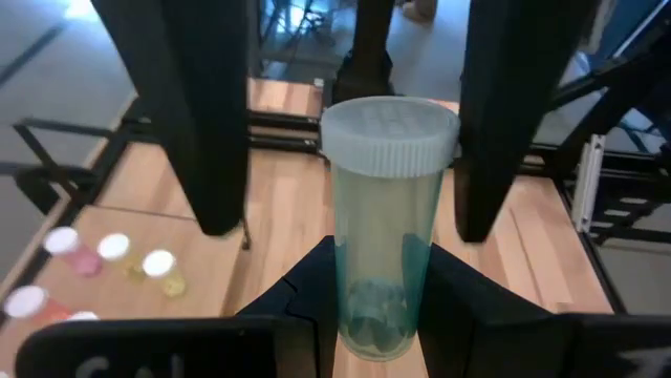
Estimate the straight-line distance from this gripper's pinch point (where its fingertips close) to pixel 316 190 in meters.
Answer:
0.423

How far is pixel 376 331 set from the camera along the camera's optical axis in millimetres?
83

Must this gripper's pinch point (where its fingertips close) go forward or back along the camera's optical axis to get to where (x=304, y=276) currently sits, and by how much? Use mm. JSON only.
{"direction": "back", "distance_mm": 34}

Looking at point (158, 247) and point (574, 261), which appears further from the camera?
point (574, 261)

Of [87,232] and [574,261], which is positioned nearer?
[87,232]

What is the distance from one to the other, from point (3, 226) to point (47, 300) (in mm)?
1447

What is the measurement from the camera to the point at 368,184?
6.3 centimetres

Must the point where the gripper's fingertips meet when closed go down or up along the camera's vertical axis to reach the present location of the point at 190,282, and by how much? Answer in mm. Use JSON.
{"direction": "down", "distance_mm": 80}

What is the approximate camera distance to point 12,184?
1.415m

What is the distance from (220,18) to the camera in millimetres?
62

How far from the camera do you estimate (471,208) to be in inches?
2.54

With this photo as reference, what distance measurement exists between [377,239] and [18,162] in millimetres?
2013

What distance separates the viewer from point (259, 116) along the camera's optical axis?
596mm

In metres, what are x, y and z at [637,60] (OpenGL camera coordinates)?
(0.378, 0.167, -0.426)

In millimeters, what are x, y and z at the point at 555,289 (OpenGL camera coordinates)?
(300, -134, -467)

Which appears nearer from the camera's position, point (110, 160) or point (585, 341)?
point (585, 341)

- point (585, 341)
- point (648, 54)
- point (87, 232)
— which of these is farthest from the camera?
point (648, 54)

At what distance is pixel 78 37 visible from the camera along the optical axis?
2.097m

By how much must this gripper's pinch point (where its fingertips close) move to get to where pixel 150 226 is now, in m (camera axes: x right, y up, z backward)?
(-0.236, -0.022, -0.296)

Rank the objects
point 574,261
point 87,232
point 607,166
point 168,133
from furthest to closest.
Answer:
point 607,166 → point 574,261 → point 87,232 → point 168,133

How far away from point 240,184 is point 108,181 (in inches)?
20.69

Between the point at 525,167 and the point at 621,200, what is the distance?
207 millimetres

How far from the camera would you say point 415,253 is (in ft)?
0.240

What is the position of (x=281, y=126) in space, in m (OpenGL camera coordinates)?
(-0.100, 0.115, -0.595)

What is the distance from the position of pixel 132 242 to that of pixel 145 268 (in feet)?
0.327

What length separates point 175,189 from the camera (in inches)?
19.62
